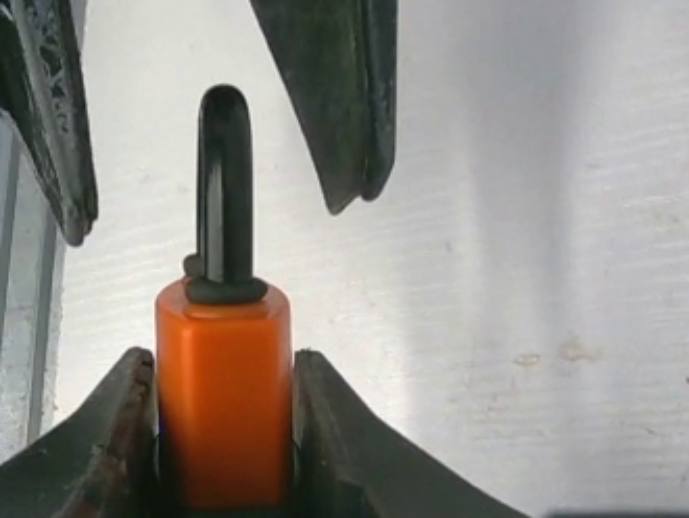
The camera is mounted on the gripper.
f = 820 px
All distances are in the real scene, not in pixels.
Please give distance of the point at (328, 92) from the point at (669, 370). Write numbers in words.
one hundred twenty millimetres
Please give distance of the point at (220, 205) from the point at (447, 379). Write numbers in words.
one hundred forty-nine millimetres
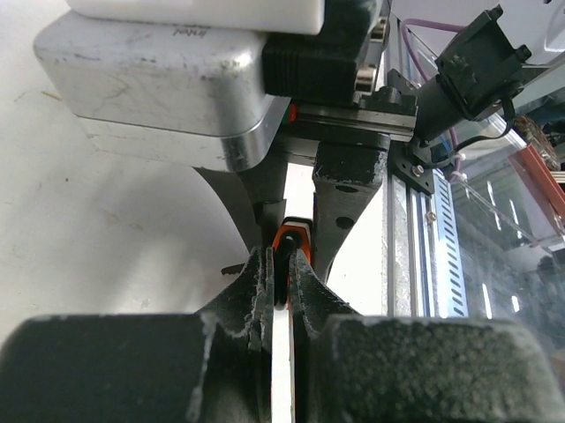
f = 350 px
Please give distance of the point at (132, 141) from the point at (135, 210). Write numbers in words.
one hundred twenty-eight millimetres
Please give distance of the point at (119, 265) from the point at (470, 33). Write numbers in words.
three hundred sixty-nine millimetres
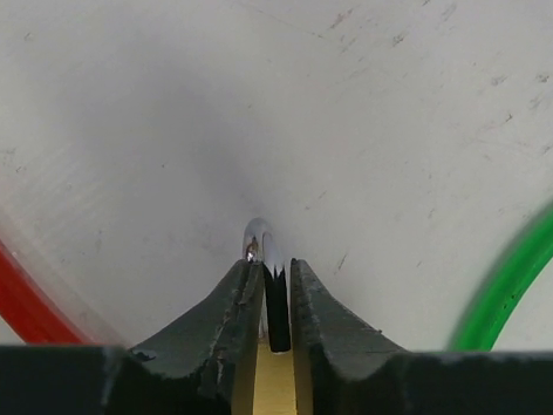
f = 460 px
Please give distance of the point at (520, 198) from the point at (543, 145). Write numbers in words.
twenty-six millimetres
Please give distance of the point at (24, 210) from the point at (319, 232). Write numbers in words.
one hundred seven millimetres
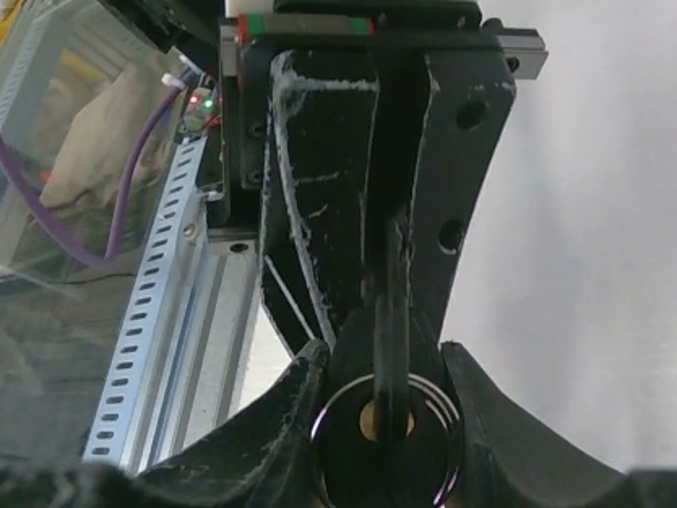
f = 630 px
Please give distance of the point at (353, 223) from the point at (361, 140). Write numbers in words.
twenty-two millimetres
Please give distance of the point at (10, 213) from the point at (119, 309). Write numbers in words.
two hundred eighty millimetres
